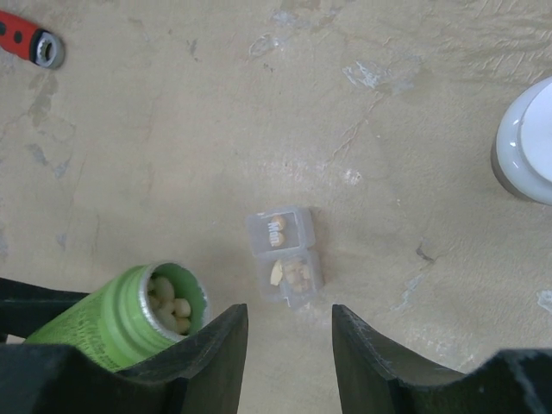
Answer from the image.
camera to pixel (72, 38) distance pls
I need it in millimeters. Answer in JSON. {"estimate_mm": 362}
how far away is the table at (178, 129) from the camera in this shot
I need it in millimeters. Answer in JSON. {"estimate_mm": 303}
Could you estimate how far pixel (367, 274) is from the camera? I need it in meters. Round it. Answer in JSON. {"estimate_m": 0.23}
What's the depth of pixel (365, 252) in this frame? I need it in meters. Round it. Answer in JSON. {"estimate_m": 0.23}
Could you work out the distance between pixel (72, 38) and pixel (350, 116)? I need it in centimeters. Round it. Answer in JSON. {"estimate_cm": 29}
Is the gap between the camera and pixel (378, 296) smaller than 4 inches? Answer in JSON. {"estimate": false}
